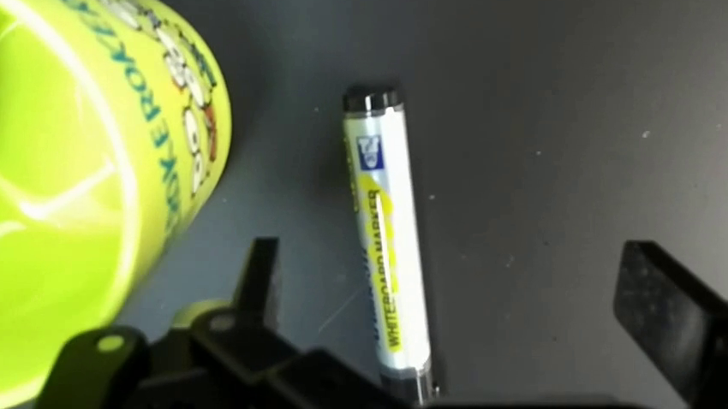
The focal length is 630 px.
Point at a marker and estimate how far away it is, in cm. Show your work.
Location: (376, 137)
Opposite edges: (363, 247), (417, 241)
Apparent size = sqrt((417 - 363)^2 + (247 - 241)^2) = 54 px
Physical size: about 1.7 cm
Depth = focal length * physical size / apparent size = 630 * 1.7 / 54 = 19.8 cm
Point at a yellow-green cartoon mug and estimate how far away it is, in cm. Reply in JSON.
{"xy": [7, 103], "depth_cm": 19.2}
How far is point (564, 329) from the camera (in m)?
0.220
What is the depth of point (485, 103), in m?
0.199
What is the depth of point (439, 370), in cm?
22.5
